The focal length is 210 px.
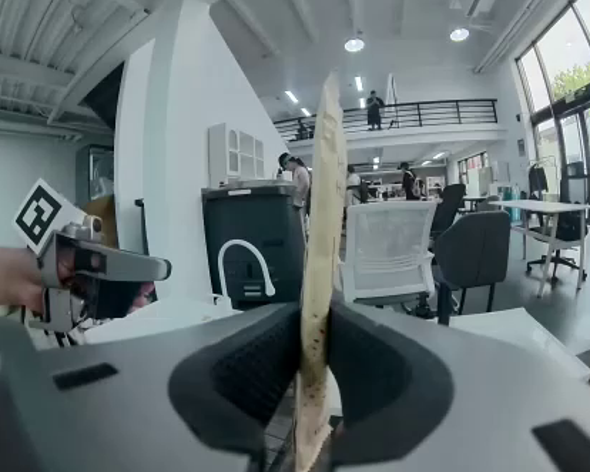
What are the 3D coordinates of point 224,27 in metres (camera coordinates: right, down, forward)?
(-1.836, -4.840, 3.599)

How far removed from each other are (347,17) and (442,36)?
258.4 centimetres

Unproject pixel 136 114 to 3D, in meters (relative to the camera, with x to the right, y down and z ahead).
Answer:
(-1.382, -0.962, 1.433)

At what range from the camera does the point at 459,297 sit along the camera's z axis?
1438mm

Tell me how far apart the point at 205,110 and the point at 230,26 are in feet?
12.532

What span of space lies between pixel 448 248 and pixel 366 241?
1.356 ft

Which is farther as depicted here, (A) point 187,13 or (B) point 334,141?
(A) point 187,13

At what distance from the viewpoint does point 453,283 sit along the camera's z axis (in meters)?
0.952

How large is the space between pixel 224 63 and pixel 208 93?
69.1cm

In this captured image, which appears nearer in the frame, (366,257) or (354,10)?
(366,257)

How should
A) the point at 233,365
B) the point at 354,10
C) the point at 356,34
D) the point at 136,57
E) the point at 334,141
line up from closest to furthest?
the point at 233,365
the point at 334,141
the point at 136,57
the point at 354,10
the point at 356,34

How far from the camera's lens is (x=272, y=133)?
3.858m

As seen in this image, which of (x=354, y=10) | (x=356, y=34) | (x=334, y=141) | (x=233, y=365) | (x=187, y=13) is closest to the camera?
(x=233, y=365)

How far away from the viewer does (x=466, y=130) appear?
13.635 feet

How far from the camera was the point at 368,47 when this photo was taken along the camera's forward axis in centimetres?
419.6

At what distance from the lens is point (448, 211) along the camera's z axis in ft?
4.526

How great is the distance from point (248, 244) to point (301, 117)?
613.8 centimetres

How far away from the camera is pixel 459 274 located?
927 mm

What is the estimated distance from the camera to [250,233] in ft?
3.927

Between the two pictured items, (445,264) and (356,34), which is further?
(356,34)

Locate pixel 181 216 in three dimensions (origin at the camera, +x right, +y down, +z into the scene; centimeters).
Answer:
(-57.5, -8.7, 103.5)

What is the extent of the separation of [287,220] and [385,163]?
602.0 cm

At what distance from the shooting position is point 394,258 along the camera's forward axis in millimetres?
1046
